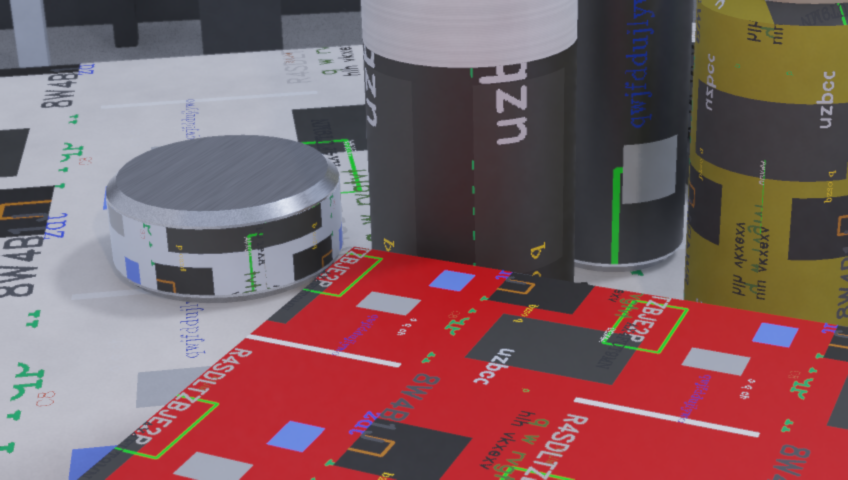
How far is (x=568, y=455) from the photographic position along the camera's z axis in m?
0.328

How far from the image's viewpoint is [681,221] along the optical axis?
56.6cm

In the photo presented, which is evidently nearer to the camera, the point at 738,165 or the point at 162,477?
the point at 162,477

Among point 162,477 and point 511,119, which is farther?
point 511,119

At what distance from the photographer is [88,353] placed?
1.687 ft

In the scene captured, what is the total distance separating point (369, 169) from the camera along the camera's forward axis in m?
0.445

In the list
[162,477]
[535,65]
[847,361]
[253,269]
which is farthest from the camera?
[253,269]

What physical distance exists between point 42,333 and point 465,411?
0.229m

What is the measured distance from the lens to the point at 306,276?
0.553 metres

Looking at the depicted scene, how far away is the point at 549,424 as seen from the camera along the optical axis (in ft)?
1.116

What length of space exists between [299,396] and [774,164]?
163 millimetres

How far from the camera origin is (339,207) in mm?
568

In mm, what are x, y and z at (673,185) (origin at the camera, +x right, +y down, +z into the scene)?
(89, -19, 552)

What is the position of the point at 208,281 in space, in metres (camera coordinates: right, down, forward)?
(-0.075, 0.014, 0.539)

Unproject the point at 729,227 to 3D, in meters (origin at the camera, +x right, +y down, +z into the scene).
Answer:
(0.089, -0.004, 0.454)

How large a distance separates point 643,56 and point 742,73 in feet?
0.307

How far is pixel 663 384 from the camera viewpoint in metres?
0.355

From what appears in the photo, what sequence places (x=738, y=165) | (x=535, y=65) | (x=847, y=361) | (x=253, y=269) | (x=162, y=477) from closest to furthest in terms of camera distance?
(x=162, y=477)
(x=847, y=361)
(x=535, y=65)
(x=738, y=165)
(x=253, y=269)

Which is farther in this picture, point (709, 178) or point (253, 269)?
point (253, 269)

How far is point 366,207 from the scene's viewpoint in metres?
0.623

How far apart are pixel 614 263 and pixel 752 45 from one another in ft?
0.468

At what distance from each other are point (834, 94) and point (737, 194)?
4.1cm

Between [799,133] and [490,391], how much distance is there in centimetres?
13.5
